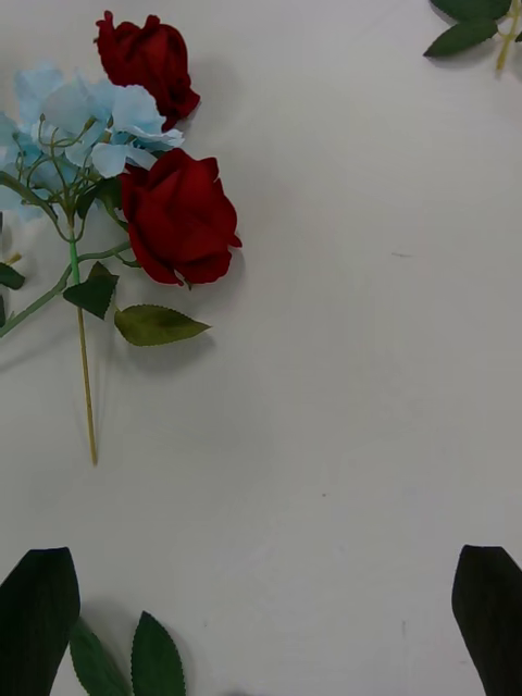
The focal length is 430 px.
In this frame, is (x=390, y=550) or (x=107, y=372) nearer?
(x=390, y=550)

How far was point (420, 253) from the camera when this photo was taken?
271 mm

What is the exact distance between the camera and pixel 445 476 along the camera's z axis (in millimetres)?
236

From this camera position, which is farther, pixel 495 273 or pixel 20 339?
pixel 20 339

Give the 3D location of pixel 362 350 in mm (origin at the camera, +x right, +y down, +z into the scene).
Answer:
(67, 1, 269)

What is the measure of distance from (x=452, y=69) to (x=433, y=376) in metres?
0.219

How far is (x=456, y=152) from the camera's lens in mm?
279

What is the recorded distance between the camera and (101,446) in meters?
0.317

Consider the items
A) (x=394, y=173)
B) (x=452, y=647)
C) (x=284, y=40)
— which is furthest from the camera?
(x=284, y=40)

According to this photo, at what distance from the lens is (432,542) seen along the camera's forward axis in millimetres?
230

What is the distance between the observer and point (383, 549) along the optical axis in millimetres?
237

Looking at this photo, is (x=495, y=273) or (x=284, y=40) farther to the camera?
(x=284, y=40)

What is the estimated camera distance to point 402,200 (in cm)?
28.4

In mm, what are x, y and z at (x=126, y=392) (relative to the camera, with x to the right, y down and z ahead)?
(-97, 32, 321)

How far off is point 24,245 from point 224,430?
0.902 ft

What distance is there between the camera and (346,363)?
0.886ft

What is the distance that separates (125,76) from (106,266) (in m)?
0.149

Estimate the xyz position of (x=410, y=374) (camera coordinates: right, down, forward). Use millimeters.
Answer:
(93, 15, 255)

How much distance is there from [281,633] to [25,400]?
0.263 m

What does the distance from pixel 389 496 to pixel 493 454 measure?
0.198 feet

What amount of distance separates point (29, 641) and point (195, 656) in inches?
8.91

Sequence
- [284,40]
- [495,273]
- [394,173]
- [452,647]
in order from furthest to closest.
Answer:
[284,40]
[394,173]
[495,273]
[452,647]

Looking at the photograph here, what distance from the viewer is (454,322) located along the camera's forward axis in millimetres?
254
